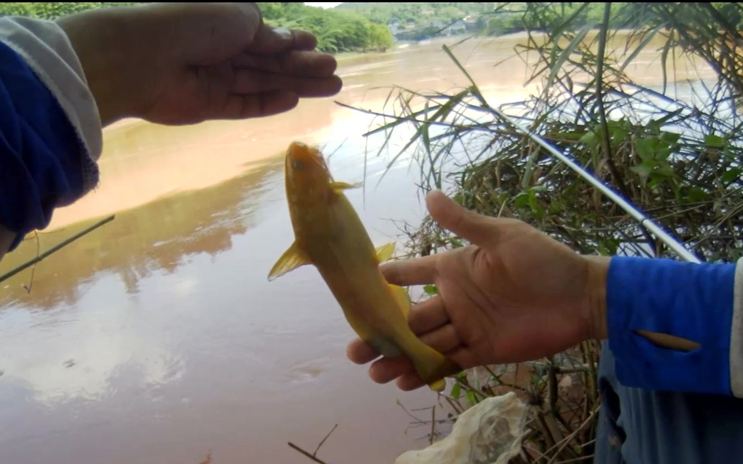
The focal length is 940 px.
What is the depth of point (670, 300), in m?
0.645
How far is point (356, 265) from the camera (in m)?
0.610
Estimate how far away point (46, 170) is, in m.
0.556
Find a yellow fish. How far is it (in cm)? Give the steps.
Position in the image: (351, 264)
Edge pixels: (286, 155), (433, 389)
Apparent size = √((433 − 286)² + (389 − 155)²) = 276 px
True size ≈ 18.0 cm
Distance from the camera = focal length × true size / apparent size = 940 × 18.0 / 276 = 61.3 cm
